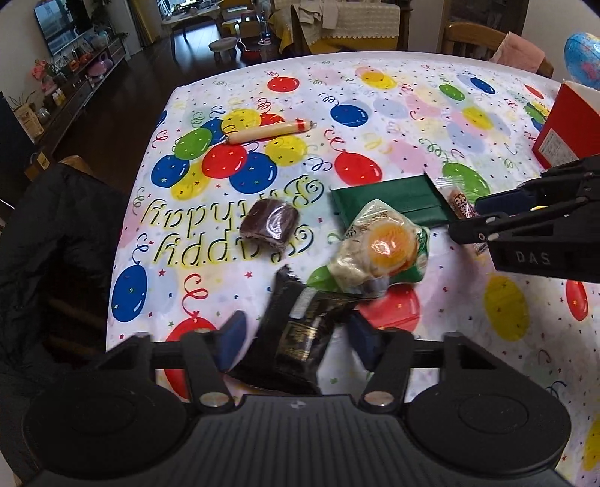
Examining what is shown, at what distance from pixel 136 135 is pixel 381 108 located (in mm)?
1882

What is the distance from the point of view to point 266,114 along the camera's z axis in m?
0.284

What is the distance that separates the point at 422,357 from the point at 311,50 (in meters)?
1.946

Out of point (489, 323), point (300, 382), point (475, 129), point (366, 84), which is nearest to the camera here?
point (300, 382)

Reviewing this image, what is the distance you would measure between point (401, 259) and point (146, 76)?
10.436ft

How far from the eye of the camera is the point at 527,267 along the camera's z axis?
0.102 meters

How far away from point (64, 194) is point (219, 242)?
0.892ft

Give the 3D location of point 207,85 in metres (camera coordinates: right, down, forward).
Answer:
(-0.130, -0.236, 0.339)

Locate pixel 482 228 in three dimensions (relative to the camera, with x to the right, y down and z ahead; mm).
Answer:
(113, -13, 146)

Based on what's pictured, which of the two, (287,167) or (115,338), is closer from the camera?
(115,338)

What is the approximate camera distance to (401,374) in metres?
0.070

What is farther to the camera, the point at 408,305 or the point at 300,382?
the point at 408,305

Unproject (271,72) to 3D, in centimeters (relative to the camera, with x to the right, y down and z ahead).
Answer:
(-3.7, -25.4, 34.2)

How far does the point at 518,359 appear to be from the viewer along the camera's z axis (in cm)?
13.9

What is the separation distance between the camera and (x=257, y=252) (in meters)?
0.195

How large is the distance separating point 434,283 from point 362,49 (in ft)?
6.520

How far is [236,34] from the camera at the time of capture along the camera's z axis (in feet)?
8.069

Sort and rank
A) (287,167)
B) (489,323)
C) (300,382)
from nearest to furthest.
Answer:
(300,382) → (489,323) → (287,167)

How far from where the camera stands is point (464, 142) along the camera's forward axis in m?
0.245

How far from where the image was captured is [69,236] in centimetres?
26.3

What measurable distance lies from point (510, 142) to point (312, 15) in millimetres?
1628

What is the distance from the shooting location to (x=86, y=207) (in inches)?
11.88

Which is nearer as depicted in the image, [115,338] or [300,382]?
[300,382]
